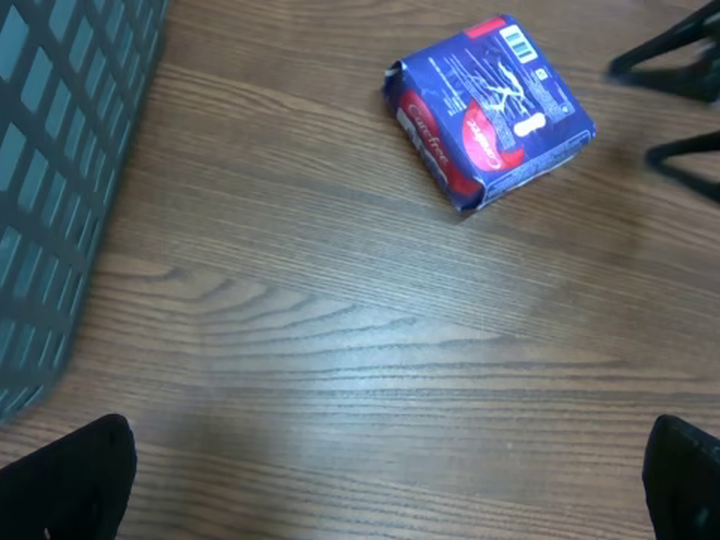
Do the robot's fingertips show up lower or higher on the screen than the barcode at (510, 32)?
Lower.
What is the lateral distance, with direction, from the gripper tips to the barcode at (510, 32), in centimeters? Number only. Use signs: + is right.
10.2
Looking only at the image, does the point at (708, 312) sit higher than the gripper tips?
Yes.
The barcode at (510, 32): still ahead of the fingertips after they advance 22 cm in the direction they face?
Yes.
